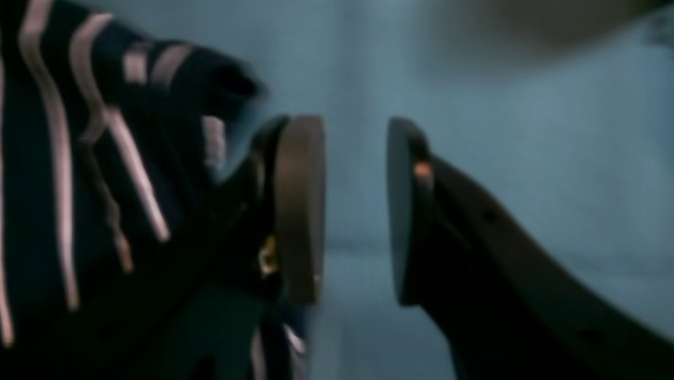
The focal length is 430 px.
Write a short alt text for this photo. Gripper above dark striped fabric
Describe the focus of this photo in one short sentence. The whole photo is blurry, with no crisp detail.
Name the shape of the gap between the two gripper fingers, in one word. Rectangular
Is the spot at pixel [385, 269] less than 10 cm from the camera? No
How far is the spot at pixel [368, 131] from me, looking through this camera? Looks like 23 cm.
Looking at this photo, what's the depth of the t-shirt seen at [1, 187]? About 22 cm.
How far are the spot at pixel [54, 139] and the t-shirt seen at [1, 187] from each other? They're about 4 cm apart.
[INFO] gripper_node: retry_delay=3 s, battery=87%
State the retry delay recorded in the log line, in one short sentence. The retry delay is 3 s.
